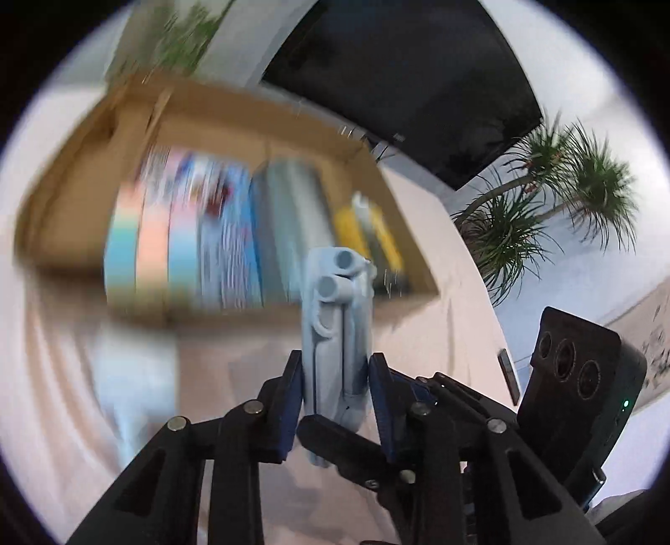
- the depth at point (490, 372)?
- 47.1 cm
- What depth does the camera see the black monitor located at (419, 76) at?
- 62.6 cm
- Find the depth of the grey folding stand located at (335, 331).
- 11.8 cm
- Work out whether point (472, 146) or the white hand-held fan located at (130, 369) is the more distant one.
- point (472, 146)
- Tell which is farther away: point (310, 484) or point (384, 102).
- point (384, 102)
